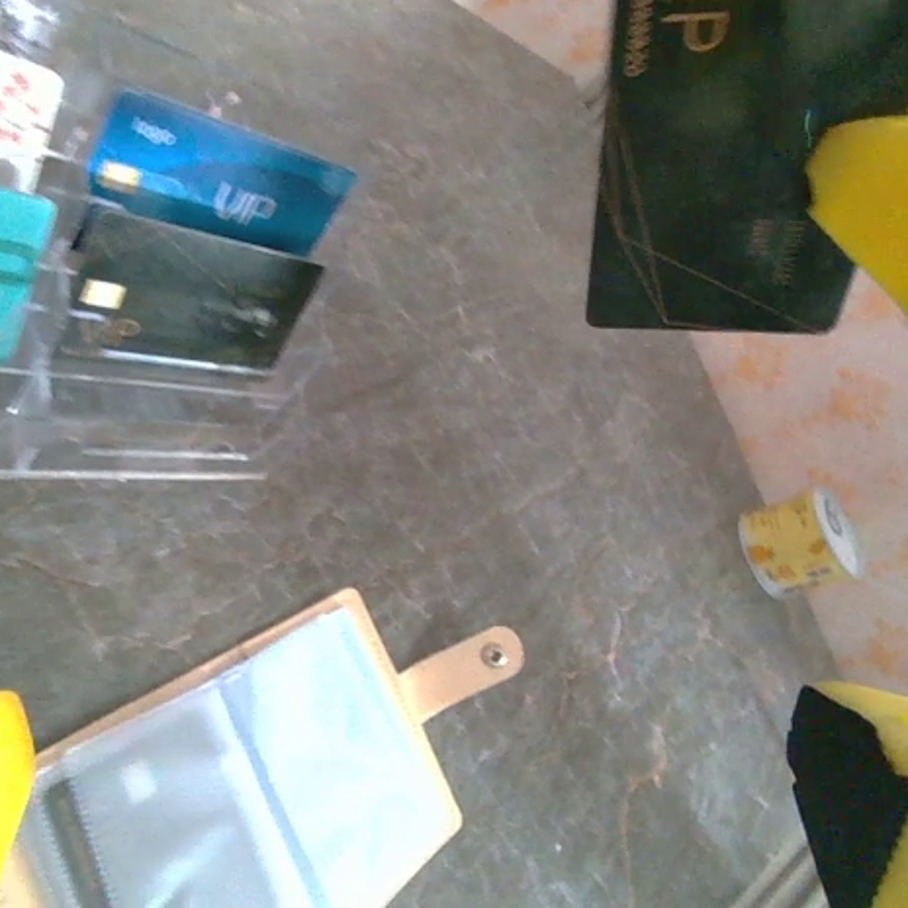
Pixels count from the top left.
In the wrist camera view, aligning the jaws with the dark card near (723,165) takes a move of 5.9 centimetres right and 5.6 centimetres up.
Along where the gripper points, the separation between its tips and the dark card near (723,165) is 8.6 centimetres.
